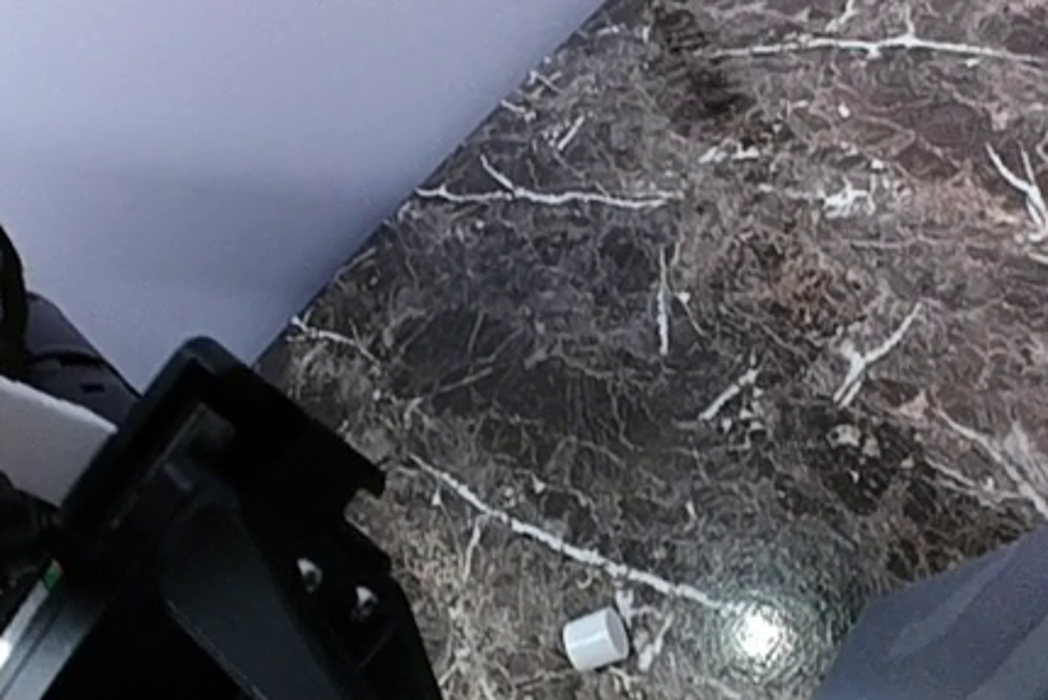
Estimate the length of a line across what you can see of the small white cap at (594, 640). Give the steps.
Real size ≈ 2.8 cm
Endpoints: (565, 651), (625, 629)
Apparent size = √((625 - 565)² + (651 - 629)²) = 64 px
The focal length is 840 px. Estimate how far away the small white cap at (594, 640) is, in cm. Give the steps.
Depth = focal length · real size / apparent size = 840 · 2.8 / 64 = 36.8 cm
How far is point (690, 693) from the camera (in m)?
0.337
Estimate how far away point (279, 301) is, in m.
0.754
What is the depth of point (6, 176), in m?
0.599
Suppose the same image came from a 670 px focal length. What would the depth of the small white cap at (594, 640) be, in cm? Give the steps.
Depth = focal length · real size / apparent size = 670 · 2.8 / 64 = 29.3 cm
